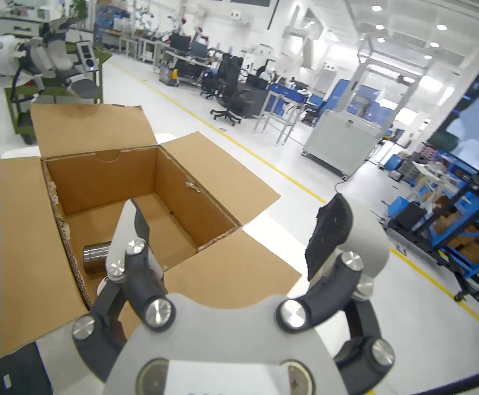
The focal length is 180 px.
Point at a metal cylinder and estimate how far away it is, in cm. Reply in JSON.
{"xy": [95, 254], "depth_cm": 32.2}
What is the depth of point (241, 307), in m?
0.20
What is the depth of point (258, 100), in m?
3.89
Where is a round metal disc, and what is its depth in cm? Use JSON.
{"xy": [301, 383], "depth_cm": 4.5}
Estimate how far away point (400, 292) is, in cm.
137.8
